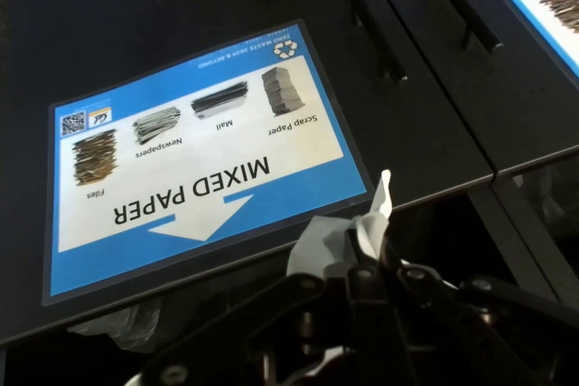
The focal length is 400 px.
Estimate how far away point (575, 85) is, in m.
0.335
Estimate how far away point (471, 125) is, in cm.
33.7
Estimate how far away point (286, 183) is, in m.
0.346
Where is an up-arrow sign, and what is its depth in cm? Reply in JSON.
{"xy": [202, 159], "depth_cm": 37.4}
